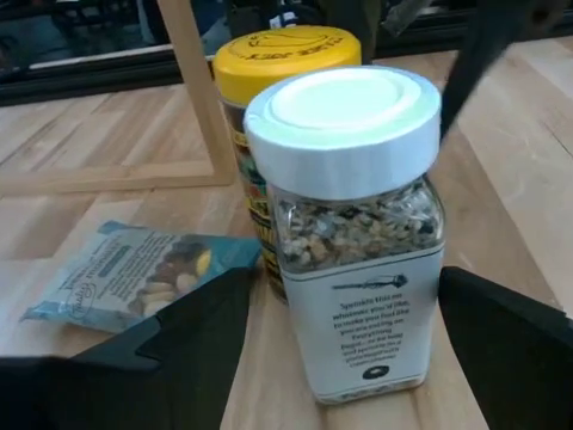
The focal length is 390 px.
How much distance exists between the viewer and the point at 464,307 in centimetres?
8.6

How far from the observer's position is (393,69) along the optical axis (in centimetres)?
9.8

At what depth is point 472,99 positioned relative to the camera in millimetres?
326

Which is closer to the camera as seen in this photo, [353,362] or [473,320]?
[473,320]

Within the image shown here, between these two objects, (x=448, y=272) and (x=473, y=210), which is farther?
(x=473, y=210)

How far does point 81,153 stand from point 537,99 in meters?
0.40

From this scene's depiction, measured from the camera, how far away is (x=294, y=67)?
0.11 metres

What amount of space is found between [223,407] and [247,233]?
14.8cm

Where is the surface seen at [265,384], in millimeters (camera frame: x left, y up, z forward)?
(8, -69, 157)

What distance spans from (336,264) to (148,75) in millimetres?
443

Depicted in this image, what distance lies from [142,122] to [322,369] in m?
0.34

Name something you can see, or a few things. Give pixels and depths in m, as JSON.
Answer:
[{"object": "white-lidded jar", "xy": [350, 227], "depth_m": 0.089}]

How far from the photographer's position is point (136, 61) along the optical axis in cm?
48.1

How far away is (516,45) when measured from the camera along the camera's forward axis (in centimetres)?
40.5

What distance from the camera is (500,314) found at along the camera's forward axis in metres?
0.07

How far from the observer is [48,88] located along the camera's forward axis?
47.3 centimetres

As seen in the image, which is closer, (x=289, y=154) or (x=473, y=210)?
(x=289, y=154)

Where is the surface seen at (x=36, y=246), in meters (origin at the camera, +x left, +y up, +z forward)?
(0.166, -0.021, 0.260)
